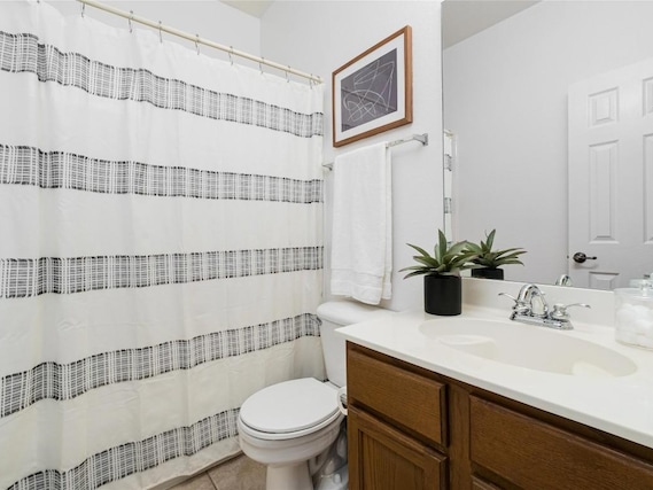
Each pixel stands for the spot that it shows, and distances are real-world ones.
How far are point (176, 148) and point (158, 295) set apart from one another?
63cm

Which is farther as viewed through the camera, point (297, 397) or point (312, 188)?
point (312, 188)

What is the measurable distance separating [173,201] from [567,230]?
1.43 metres

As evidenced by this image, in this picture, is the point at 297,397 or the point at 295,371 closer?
the point at 297,397

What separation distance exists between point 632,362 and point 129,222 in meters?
1.58

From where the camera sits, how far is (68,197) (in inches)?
43.4

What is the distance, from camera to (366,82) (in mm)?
1448

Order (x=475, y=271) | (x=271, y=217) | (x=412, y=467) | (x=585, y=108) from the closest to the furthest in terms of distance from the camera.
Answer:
(x=412, y=467), (x=585, y=108), (x=475, y=271), (x=271, y=217)

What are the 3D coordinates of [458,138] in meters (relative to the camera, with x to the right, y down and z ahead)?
(0.48, -0.39, 1.18)

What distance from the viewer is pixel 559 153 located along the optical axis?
38.8 inches

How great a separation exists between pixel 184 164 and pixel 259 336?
0.89m

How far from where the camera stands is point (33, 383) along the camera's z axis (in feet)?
3.50

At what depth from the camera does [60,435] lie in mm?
1092

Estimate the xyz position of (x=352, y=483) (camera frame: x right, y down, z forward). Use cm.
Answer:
(7, 70, 92)

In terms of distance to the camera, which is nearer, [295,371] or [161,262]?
[161,262]

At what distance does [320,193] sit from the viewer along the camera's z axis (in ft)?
5.82

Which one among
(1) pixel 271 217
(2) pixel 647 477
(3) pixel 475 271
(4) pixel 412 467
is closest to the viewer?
(2) pixel 647 477

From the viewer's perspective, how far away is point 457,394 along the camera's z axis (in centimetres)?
68

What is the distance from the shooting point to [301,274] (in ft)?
5.63

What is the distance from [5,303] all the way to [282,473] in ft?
3.76

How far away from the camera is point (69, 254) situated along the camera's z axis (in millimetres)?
1107

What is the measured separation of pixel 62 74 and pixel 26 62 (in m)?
0.10

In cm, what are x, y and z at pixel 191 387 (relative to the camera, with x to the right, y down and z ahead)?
(-60, 63, 137)
